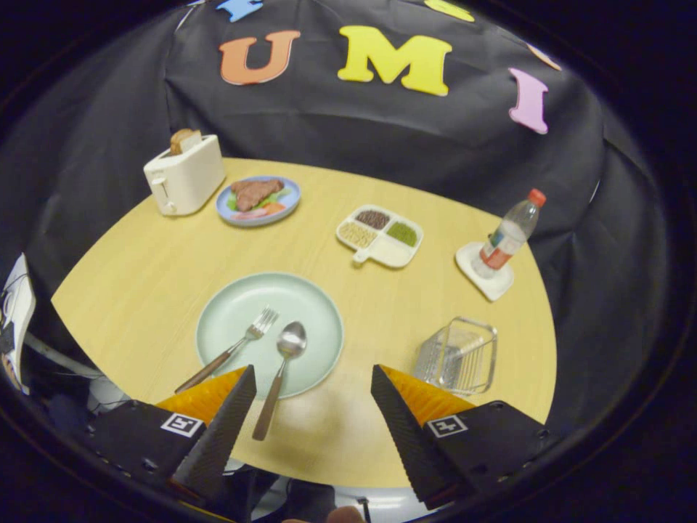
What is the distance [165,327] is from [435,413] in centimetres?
37.1

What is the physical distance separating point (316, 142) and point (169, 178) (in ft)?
1.658

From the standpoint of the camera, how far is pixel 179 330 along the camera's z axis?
10.43 inches

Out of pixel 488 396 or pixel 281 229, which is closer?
pixel 488 396

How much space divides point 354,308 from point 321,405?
0.560 feet

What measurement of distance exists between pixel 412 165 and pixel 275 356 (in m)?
0.735

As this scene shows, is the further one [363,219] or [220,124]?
[220,124]

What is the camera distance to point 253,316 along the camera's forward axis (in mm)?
302

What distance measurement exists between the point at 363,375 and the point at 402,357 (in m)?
0.064

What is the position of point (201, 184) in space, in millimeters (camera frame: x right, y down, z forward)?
(-333, -210, 434)

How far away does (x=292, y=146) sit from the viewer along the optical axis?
0.705 meters

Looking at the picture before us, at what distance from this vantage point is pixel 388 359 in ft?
0.959

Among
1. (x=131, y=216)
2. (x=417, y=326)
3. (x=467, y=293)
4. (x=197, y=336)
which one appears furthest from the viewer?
(x=131, y=216)

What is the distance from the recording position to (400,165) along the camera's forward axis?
2.336 ft

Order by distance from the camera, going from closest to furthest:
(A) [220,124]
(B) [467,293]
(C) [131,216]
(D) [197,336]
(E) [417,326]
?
1. (D) [197,336]
2. (E) [417,326]
3. (B) [467,293]
4. (C) [131,216]
5. (A) [220,124]

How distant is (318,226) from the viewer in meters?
0.478

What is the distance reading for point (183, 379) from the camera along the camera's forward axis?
0.702 feet

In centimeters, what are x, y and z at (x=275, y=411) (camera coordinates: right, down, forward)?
(-8.3, 21.1, 21.8)

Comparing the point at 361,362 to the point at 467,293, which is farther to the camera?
the point at 467,293

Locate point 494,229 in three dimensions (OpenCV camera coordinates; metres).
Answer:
(0.431, -0.109, 0.579)

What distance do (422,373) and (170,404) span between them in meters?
0.277

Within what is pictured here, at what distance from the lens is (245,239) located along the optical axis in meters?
0.424

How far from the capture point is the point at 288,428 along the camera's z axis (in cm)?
20.2
